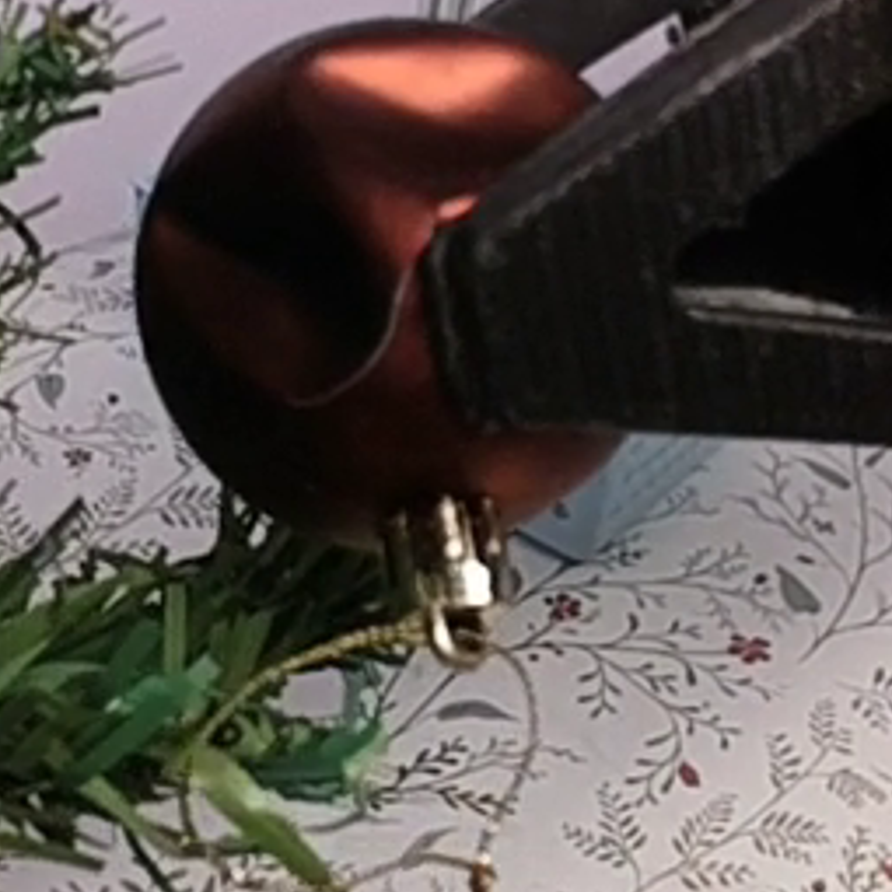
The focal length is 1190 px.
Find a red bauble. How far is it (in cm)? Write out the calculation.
Position in the image: (302, 197)
Endpoints: (353, 31), (387, 519)
Span in the image = √((387 − 353)² + (519 − 31)²) = 489 px
Physical span ≈ 3.8 cm
Distance from the camera = focal length × physical span / span in the image = 1190 × 3.8 / 489 = 9.2 cm
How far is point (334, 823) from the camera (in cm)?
34.9
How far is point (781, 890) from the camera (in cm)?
35.9
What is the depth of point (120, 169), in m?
0.690
